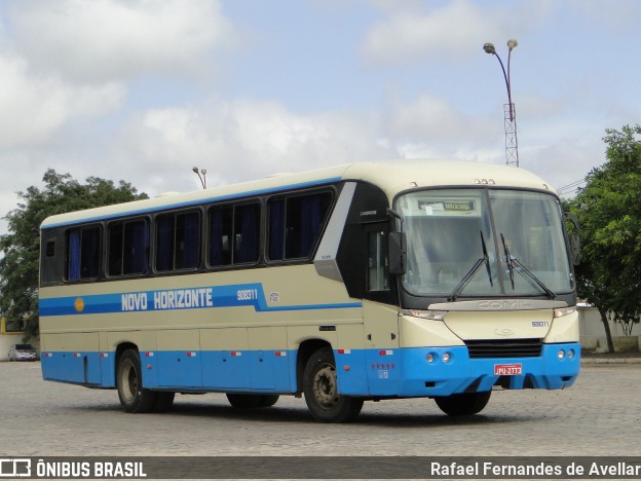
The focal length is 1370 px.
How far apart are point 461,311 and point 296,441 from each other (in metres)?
3.05

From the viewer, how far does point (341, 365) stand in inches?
723

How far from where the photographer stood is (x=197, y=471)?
1223 centimetres

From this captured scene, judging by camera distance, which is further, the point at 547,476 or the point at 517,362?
the point at 517,362

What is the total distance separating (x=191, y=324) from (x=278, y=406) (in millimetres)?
3591

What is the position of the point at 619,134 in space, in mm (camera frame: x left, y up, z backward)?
(-9607, 3411, -43887)

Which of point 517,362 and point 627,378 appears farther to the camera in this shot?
point 627,378

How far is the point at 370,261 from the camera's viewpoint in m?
18.1

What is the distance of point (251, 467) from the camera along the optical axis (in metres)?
12.6

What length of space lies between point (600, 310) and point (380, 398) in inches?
1279

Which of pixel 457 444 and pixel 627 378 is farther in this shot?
pixel 627 378

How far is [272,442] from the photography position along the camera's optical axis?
15.5m

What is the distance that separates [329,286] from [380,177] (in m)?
1.71

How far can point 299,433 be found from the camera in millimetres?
16981

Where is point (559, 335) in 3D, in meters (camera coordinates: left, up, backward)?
(-3.15, -1.25, -18.03)

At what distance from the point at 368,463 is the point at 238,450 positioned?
7.39 ft

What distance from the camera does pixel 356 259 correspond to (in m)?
18.2

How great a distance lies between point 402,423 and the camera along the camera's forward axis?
18388 mm

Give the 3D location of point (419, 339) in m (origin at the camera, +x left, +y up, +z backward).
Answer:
(-1.25, -1.25, -17.25)

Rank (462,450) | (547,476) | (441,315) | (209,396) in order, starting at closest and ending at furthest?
(547,476) < (462,450) < (441,315) < (209,396)

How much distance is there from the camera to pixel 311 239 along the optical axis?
1903 centimetres

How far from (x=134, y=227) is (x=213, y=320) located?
3153 mm

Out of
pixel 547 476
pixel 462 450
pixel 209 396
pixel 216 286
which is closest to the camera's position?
pixel 547 476
